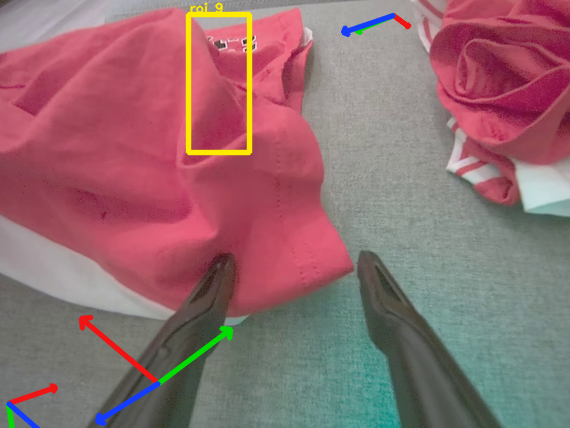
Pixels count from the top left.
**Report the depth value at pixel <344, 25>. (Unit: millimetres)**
258 mm

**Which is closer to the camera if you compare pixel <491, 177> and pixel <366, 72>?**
pixel <491, 177>

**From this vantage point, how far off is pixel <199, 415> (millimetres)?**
101 mm

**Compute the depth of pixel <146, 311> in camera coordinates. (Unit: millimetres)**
122 mm

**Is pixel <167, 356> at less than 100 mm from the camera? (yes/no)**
yes

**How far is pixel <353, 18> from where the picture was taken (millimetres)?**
267 mm

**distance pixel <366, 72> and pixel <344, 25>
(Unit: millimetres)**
85 mm

